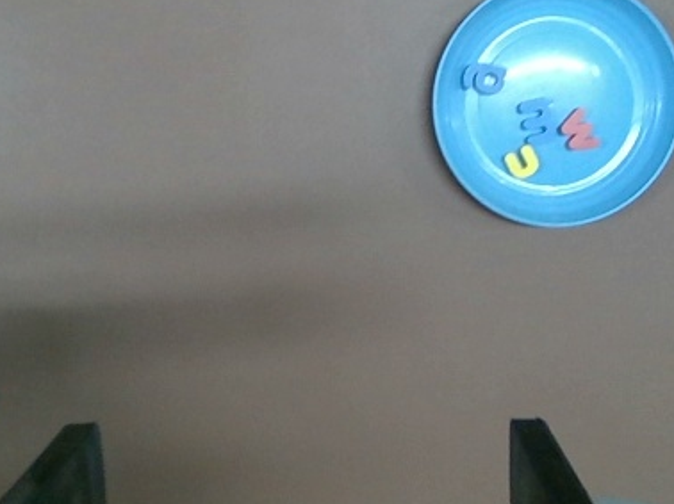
Query: You're trying to reach the blue plate at <557, 88>. Move left or right?
Result: It's right for the blue plate at <557, 88>.
Query: Moving forward 200mm along where it's aimed, does the hand stay short of the blue plate at <557, 88>?
Result: yes
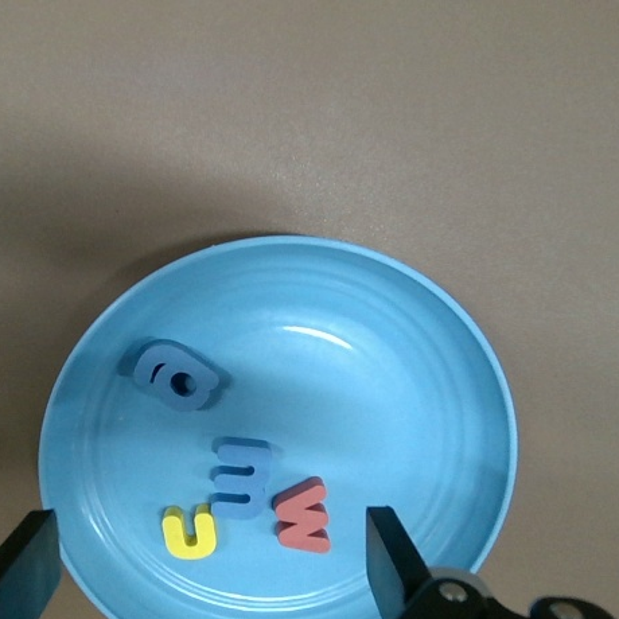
Query: You're trying to reach the blue plate at <354, 366>. Move left or right?
Result: It's right for the blue plate at <354, 366>.
Query: Moving forward 80mm along where it's aimed, does the hand stay short of the blue plate at <354, 366>?
Result: no
